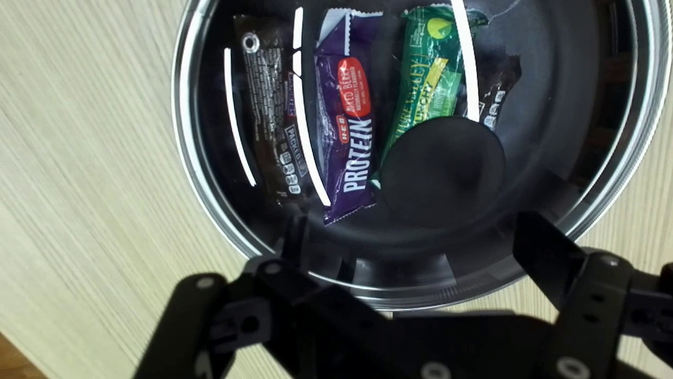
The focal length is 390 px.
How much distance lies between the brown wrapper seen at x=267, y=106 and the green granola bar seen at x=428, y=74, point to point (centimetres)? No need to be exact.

10

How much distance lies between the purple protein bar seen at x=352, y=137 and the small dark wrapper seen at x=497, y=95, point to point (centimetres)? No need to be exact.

11

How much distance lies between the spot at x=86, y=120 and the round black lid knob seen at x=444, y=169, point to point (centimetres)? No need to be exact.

26

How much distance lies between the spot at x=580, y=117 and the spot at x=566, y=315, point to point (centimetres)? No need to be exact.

24

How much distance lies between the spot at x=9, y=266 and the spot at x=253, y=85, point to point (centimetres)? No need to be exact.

30

